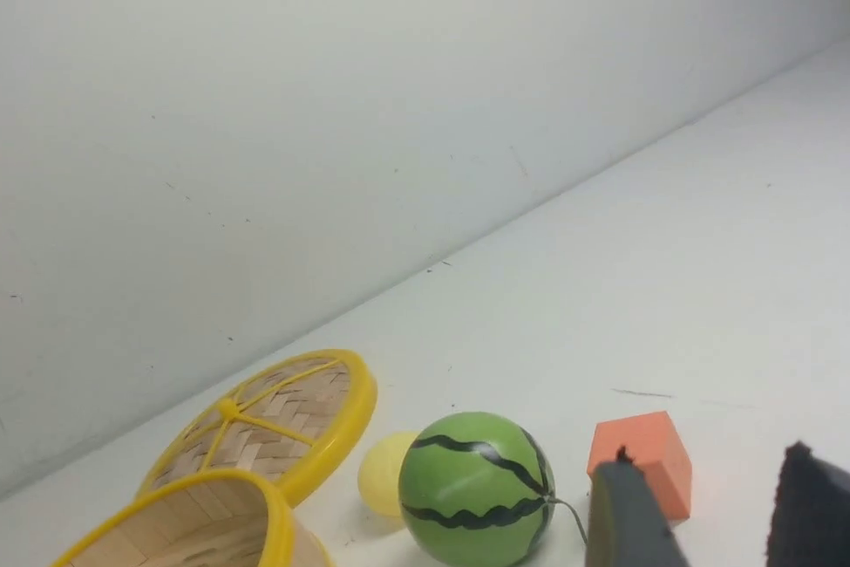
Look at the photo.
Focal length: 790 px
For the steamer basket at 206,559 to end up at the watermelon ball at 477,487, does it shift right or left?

right

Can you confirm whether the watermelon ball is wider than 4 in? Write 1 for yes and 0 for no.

0

